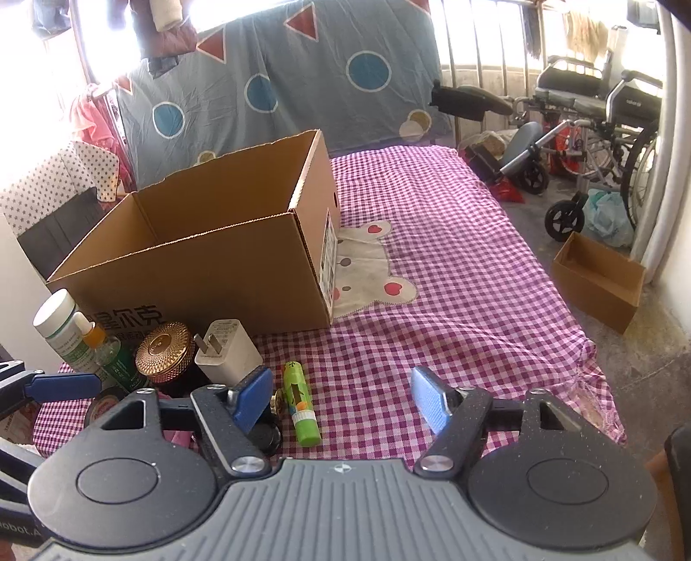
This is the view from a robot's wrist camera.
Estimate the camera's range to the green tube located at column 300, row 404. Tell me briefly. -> Looks like 19.7 cm.
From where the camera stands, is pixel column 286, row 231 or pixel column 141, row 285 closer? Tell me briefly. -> Going with pixel column 286, row 231.
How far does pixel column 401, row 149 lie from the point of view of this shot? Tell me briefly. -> Close to 52.6 cm.
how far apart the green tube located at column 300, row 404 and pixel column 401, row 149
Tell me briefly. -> approx 48.1 cm
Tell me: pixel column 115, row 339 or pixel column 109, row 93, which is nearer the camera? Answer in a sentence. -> Pixel column 115, row 339 is the nearer one.
